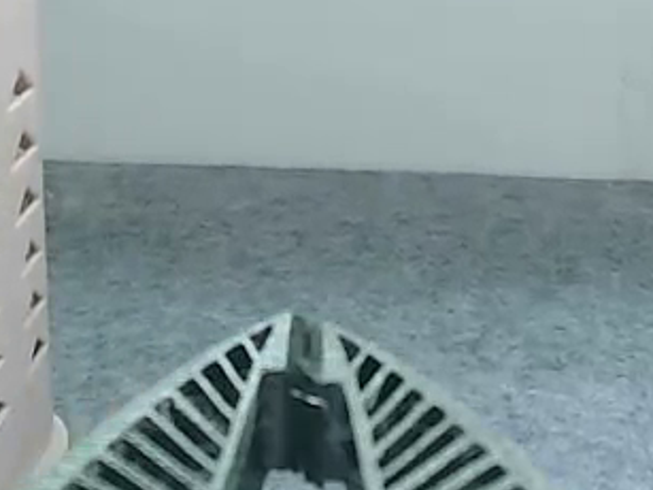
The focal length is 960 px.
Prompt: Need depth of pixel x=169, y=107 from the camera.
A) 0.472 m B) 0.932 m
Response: A) 0.472 m

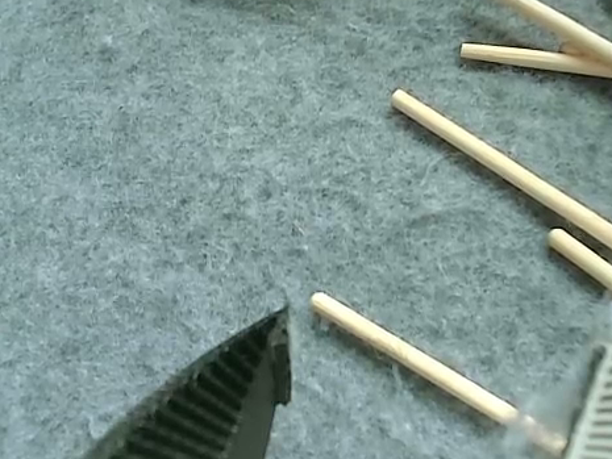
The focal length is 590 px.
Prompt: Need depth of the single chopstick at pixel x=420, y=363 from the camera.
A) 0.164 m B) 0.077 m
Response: A) 0.164 m

